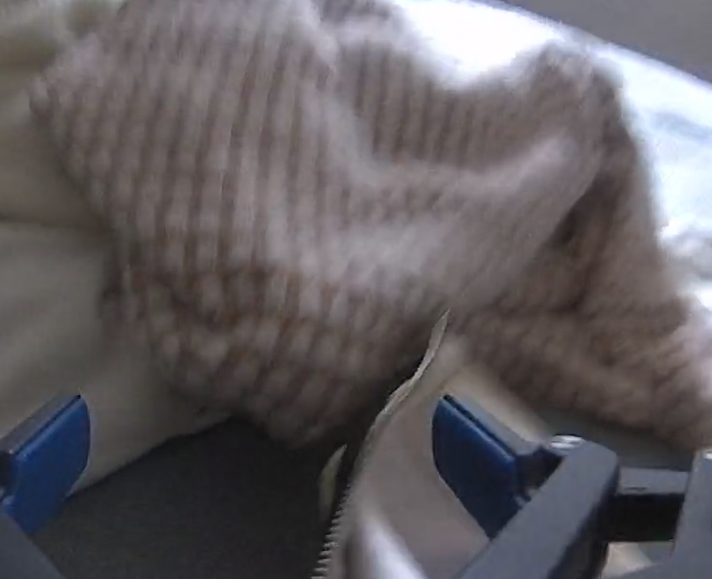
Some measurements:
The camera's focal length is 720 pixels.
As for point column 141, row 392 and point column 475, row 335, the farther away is point column 475, row 335.
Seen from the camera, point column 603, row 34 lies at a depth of 1824 mm.
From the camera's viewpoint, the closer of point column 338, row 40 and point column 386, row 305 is point column 386, row 305.
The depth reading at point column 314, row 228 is 248 mm.
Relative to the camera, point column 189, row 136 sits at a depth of 258 mm.
